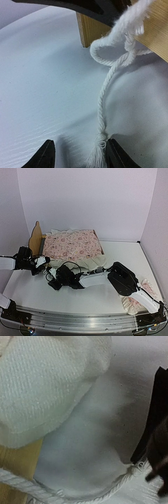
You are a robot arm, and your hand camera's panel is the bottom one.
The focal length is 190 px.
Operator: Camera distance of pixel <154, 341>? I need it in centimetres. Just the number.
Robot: 18.4
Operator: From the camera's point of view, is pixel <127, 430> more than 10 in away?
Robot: no
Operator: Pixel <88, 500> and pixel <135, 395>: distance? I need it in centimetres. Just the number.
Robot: 10.3
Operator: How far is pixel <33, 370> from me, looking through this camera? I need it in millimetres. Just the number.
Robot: 66
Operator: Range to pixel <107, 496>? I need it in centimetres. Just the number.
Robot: 15.7
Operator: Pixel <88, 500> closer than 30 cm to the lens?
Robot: yes
